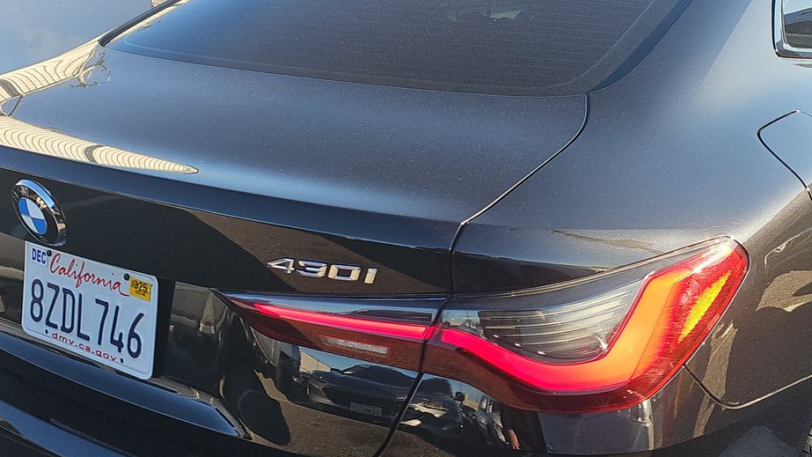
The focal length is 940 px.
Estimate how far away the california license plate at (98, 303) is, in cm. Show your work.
Edge pixels: (22, 294), (156, 331)
Real size ≈ 20.1 cm
Size in the image = √((156 - 22)² + (331 - 294)²) = 139 px
Depth = focal length · real size / size in the image = 940 · 20.1 / 139 = 135.9 cm
